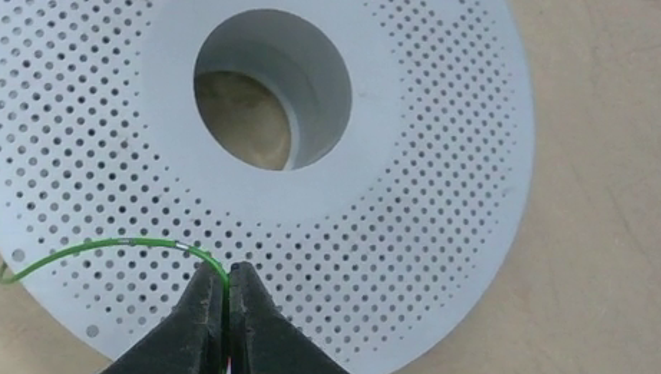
the point at (x=360, y=288) camera depth: 204 millimeters
lens-to-point at (x=405, y=338) distance: 208 millimeters
the point at (x=372, y=96) observed depth: 217 millimeters
